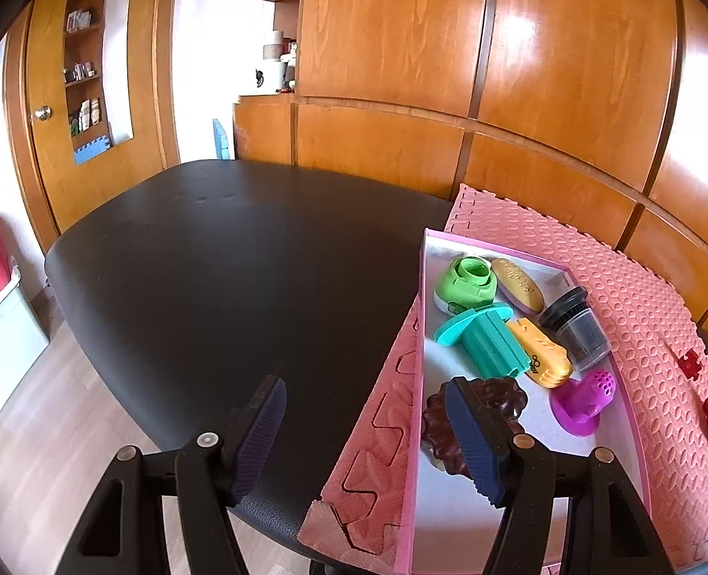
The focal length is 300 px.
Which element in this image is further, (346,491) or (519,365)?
(519,365)

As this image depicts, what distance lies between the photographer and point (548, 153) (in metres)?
0.427

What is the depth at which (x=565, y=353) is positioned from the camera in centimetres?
19.3

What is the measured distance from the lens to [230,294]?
0.999 ft

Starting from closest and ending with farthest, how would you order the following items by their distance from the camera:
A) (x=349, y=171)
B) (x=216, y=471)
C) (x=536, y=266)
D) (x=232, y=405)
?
(x=216, y=471) < (x=232, y=405) < (x=536, y=266) < (x=349, y=171)

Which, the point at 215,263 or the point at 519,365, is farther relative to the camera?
the point at 215,263

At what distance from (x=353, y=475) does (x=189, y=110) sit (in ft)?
6.208

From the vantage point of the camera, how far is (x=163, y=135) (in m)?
1.366

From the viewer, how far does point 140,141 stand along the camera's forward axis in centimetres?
125.1

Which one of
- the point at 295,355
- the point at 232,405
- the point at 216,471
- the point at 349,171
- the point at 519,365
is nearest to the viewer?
the point at 216,471

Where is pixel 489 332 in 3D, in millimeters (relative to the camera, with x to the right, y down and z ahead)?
(98, 32, 198)

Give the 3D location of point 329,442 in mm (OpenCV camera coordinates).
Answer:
(-17, 105, 183)

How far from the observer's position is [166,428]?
7.46 inches

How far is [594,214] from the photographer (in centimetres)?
43.8

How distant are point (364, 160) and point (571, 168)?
1.414ft

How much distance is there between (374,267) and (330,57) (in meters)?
0.488

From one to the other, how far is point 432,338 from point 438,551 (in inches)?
6.21

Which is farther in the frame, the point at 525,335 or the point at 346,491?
the point at 525,335

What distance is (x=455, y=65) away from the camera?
40.7cm

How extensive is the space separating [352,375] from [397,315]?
0.269 ft

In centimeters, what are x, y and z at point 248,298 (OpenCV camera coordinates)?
(-11.0, 1.1, 29.9)

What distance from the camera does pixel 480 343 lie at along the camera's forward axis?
201 mm

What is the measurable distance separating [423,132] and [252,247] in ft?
1.291
